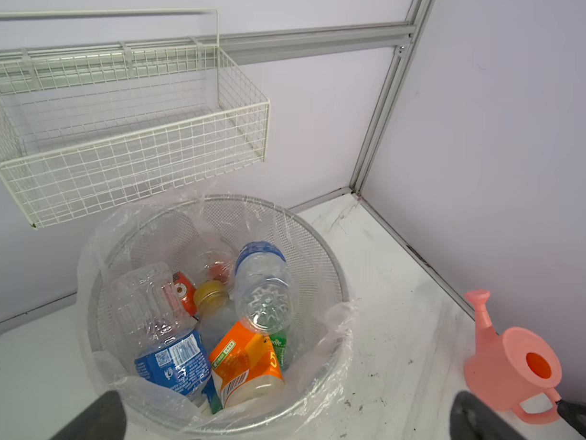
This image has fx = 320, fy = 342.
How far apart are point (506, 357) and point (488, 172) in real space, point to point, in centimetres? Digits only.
33.0

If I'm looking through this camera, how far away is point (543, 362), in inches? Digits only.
20.7

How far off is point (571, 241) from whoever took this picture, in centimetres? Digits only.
57.5

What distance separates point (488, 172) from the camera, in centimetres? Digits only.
65.5

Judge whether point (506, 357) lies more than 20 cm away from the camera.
yes

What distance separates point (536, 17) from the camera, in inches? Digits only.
20.6

